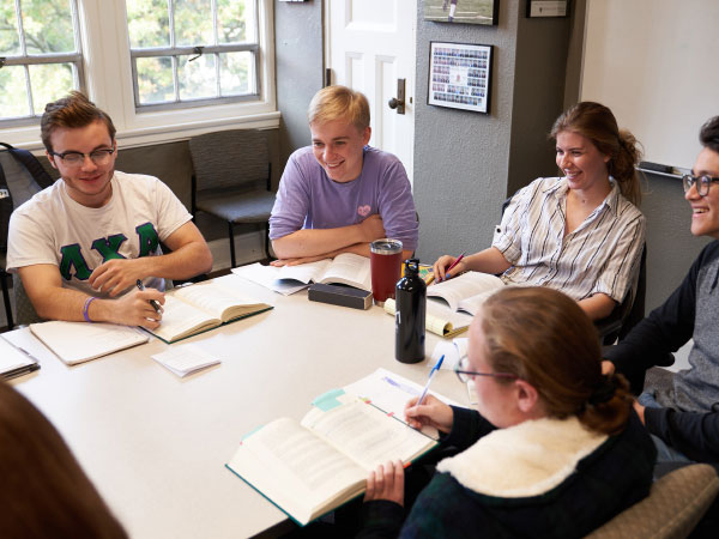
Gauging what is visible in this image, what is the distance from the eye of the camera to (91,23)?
3.75 m

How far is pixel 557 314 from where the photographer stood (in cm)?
104

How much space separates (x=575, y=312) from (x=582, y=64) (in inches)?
95.8

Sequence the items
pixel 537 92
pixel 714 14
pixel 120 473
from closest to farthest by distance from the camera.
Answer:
pixel 120 473
pixel 714 14
pixel 537 92

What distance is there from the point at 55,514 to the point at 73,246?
64.0 inches

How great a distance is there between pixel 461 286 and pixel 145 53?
276cm

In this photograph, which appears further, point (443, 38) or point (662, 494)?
point (443, 38)

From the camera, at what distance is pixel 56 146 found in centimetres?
208

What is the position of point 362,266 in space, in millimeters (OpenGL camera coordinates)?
(10, 9, -2234)

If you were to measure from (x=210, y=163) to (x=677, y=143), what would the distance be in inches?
100

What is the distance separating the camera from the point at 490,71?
10.6ft

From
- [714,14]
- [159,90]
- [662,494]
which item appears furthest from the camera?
[159,90]

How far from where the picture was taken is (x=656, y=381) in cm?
308

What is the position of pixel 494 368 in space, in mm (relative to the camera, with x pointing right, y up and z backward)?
(205, -150, -1083)

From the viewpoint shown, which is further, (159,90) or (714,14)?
(159,90)

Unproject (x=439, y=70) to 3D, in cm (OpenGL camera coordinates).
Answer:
(39, 97, -348)

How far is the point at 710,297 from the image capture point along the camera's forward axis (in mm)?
1658

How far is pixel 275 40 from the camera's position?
176 inches

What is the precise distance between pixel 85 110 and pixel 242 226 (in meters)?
2.46

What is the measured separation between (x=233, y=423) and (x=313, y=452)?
221 millimetres

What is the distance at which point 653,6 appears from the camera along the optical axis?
2.86m

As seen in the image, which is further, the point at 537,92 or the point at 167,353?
the point at 537,92

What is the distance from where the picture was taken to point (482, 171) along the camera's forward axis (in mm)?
3422
